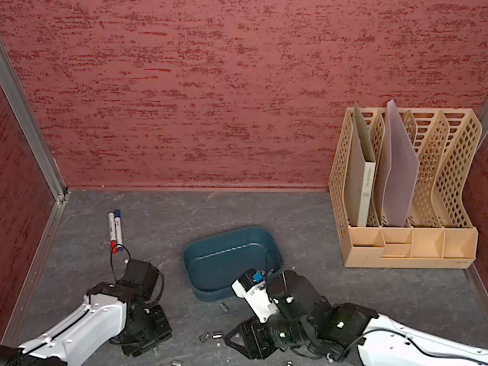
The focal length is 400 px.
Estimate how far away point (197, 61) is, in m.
0.944
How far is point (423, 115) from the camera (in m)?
1.061
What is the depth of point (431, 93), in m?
1.015
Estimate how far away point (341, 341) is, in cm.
56.3
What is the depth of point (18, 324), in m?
0.994
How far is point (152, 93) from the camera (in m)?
1.014
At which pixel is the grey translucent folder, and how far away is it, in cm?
(398, 181), 105.0 cm
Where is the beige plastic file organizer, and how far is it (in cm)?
(443, 234), 102.1 cm
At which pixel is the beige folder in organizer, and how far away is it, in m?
(362, 162), 0.880 m
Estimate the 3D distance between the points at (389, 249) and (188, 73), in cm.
65.5
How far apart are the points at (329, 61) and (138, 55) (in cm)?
44.9
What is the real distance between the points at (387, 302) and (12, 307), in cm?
94.6
